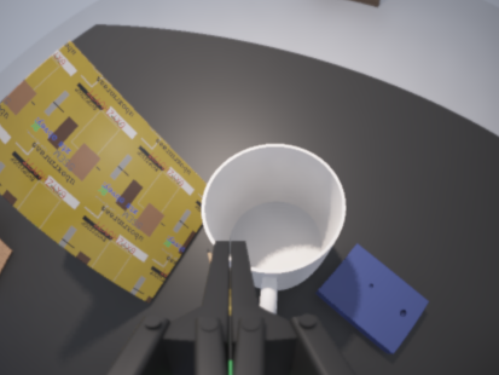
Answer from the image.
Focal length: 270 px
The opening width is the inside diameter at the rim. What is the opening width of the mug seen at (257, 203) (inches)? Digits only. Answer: 4
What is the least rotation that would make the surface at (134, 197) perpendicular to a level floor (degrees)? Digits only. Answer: 33
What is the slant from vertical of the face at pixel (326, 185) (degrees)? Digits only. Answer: 0
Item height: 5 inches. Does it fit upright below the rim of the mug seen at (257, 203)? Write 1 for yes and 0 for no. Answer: 0
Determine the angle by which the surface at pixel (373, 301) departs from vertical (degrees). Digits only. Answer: 90
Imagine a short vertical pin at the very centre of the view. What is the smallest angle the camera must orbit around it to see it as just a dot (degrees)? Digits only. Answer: 32
